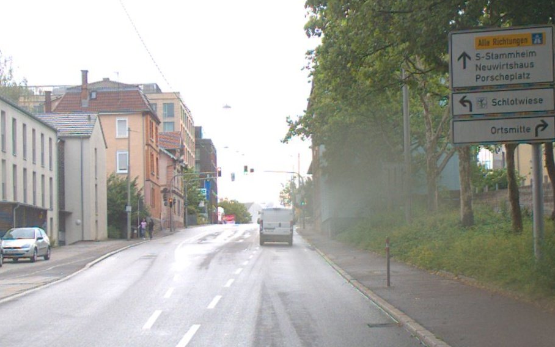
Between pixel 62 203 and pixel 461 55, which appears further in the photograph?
pixel 62 203

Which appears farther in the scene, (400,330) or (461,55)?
(461,55)

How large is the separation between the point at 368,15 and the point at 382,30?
196cm

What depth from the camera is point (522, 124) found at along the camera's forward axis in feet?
61.6

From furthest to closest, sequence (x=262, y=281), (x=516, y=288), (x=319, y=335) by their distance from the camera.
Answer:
(x=262, y=281) > (x=516, y=288) > (x=319, y=335)

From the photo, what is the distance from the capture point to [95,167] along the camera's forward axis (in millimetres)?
77681

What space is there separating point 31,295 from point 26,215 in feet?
115

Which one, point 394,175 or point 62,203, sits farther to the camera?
point 62,203

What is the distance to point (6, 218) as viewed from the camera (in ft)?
173

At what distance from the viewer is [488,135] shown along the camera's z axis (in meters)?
18.9

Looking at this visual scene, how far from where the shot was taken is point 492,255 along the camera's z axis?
23.2 meters

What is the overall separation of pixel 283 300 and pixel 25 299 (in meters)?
5.35

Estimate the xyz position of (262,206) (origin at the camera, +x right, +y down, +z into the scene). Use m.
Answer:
(-0.88, 1.92, 59.71)

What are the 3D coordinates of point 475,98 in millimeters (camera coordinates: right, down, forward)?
(3824, -1387, 19041)

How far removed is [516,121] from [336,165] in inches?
1976

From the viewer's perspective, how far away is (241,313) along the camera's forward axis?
16.8 metres

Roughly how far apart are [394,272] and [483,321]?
13.3 meters

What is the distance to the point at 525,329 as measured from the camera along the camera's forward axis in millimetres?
12571

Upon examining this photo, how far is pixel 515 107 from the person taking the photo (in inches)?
742

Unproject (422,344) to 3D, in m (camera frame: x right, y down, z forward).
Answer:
(1.84, 2.07, 12.43)

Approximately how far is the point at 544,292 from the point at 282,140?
156 ft

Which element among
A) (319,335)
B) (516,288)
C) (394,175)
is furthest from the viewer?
(394,175)

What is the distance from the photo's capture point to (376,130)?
52.8 meters
